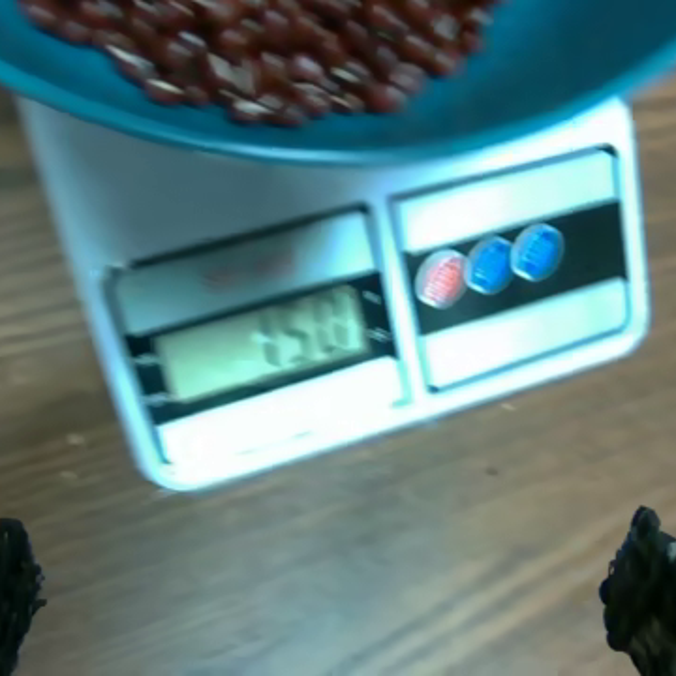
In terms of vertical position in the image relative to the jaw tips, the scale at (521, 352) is further up.
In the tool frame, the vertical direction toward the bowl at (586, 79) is up.
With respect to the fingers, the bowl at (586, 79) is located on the right.
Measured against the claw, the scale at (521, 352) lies right.
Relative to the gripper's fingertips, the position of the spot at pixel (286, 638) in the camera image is lower.
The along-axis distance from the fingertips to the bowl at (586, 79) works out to 2.3 centimetres.
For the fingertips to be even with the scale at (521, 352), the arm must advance 8.7 centimetres.
